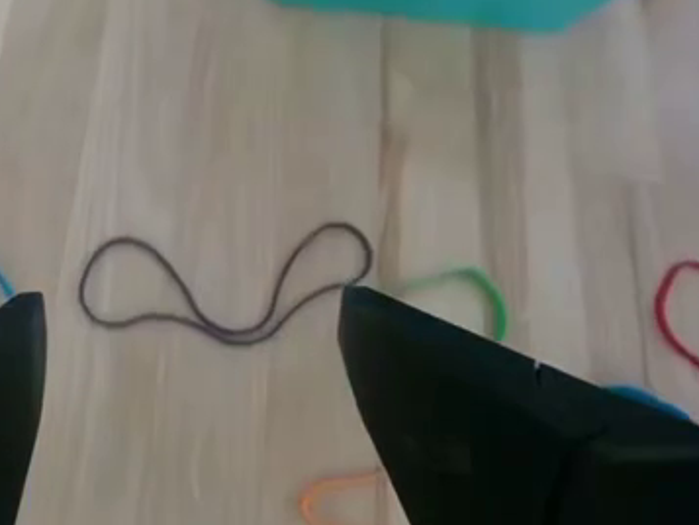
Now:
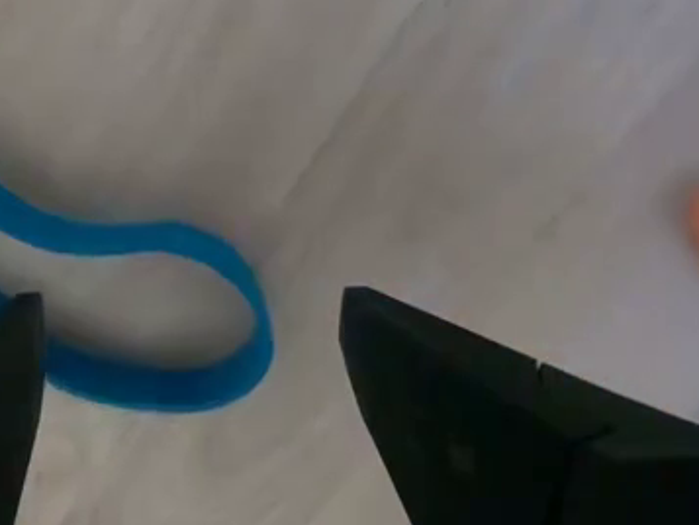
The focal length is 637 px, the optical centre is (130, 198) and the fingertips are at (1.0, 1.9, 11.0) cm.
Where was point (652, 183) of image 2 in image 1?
[275, 500]
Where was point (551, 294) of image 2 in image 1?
out of view
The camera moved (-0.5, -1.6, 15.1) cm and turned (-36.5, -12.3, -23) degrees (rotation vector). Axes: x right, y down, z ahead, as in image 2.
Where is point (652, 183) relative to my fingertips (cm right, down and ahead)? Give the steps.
In image 1: (275, 500)
Lens distortion: small
With the camera's turn undone = (275, 500) rotated by (36.5, 12.3, 23) degrees = (358, 144)
Disparity in x = 358 − 652 = -294 px
Pixels from centre = 358 − 130 = 228 px
Depth = (focal length × move right − pixels from centre × move ahead) / disparity = (637 × (-0.5) − 228 × 15.1) / (-294) = (-318.5 − 3442.8) / (-294) = -3761.3 / (-294) = 12.8 cm
Right of the camera ≈ 10.7 cm
Down from the camera ≈ -0.3 cm
Offset = (right, down, depth) − fingertips = (10.7, -0.3, 12.8) − (1.0, 1.9, 11.0) = (9.7, -2.2, 1.8) cm
If I closed now, would that point be between the fingertips? no
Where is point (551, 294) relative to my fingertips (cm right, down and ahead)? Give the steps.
In image 1: out of view, so can't triangulate
Depth ≈ 12.7 cm
Right of the camera = (x − centre x) × depth / focal length = (551 − 130) × 12.7 / 637 = 8.4 cm
Down from the camera = (y − centre y) × depth / focal length = (294 − 198) × 12.7 / 637 = 1.9 cm
Offset = (right, down, depth) − fingertips = (8.4, 1.9, 12.7) − (1.0, 1.9, 11.0) = (7.4, 0.0, 1.7) cm
If I closed now, would that point be between the fingertips? no
